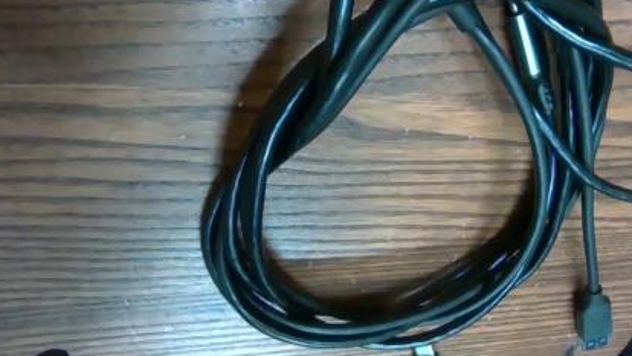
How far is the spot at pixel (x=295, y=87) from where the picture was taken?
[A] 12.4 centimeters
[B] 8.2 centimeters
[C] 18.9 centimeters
A
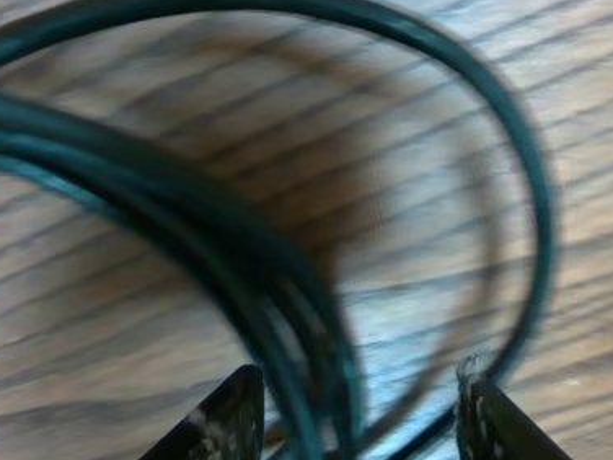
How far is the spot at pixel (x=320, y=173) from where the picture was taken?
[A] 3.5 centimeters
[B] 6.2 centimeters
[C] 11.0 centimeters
C
